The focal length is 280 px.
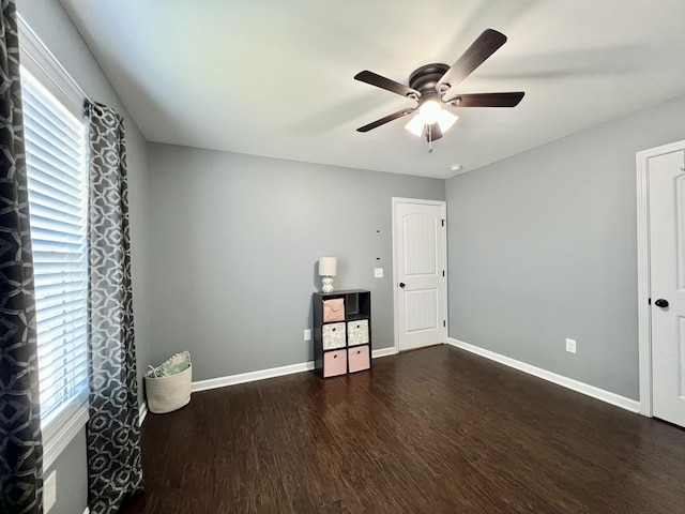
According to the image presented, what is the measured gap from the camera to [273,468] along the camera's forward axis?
6.02 ft

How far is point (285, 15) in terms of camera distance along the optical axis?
1349 millimetres

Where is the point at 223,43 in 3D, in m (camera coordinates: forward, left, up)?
(1.53, 0.65, 1.16)

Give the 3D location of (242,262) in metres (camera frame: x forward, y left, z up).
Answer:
(3.11, 1.10, -0.06)

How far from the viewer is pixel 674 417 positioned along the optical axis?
7.13ft

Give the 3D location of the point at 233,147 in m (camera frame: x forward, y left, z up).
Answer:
(2.95, 1.14, 1.15)

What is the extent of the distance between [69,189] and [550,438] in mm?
3410

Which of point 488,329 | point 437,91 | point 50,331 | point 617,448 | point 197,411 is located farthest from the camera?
point 488,329

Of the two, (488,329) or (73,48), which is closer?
(73,48)

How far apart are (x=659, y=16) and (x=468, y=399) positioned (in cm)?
283

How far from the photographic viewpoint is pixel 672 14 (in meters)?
1.37

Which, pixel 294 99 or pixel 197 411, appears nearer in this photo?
pixel 294 99

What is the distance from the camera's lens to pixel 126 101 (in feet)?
6.80

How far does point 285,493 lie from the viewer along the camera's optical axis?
1.65 meters

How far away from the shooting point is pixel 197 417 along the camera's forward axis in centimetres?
242

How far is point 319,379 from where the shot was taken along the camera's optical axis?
313 centimetres

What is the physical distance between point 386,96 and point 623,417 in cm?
317

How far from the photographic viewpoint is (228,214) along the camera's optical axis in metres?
3.05

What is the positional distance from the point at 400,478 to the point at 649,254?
2.61 metres

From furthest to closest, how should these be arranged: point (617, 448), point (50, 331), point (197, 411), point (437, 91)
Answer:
point (197, 411) → point (617, 448) → point (437, 91) → point (50, 331)

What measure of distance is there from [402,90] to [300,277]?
2314 millimetres

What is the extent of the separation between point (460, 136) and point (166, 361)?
11.8 feet

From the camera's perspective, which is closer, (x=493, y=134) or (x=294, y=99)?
(x=294, y=99)
